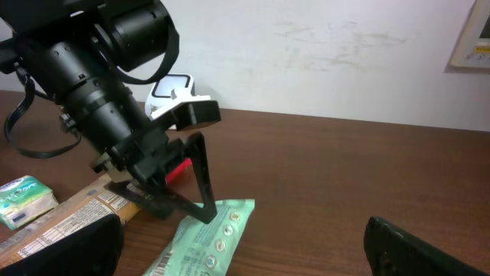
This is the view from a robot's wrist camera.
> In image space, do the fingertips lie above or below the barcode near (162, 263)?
In the photo, the fingertips are above the barcode near (162, 263).
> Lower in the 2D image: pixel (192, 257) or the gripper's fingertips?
Pixel (192, 257) is lower in the 2D image.
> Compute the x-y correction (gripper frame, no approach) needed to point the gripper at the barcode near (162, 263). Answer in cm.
Move the gripper 7.9 cm to the left and 14.1 cm down.
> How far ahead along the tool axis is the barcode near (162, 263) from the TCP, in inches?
That'd be 3.8 in.
